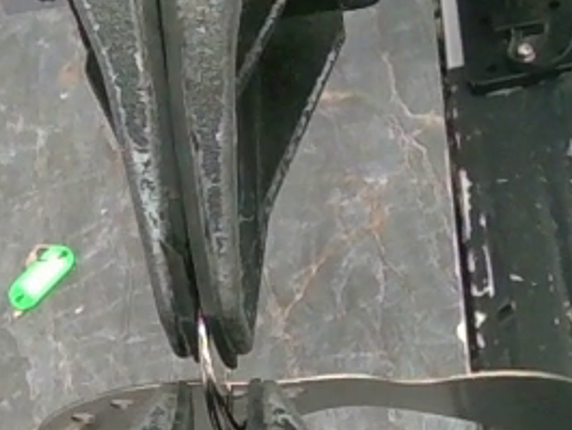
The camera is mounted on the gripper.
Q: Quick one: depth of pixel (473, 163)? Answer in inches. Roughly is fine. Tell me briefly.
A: The z-distance from the camera to pixel (473, 163) is 21 inches.
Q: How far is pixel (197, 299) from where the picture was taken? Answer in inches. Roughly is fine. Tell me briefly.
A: Seen from the camera, pixel (197, 299) lies at a depth of 5 inches.
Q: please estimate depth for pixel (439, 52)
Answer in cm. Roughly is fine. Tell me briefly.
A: From the viewpoint of this photo, pixel (439, 52) is 59 centimeters away.
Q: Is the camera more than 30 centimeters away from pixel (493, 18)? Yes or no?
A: Yes
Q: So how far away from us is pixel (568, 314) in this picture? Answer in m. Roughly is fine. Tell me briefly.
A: Pixel (568, 314) lies at roughly 0.46 meters from the camera.
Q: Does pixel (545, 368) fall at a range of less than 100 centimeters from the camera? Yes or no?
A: Yes
